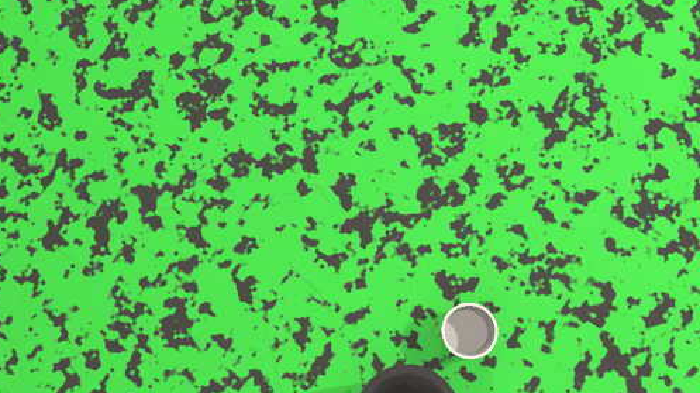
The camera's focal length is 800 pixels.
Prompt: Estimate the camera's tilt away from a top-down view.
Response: 11 deg

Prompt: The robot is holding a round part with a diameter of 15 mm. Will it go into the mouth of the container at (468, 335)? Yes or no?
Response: yes

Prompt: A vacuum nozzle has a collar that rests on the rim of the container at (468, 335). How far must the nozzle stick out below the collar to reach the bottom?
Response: 20 mm

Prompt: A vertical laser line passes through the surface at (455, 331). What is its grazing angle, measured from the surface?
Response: 90 deg

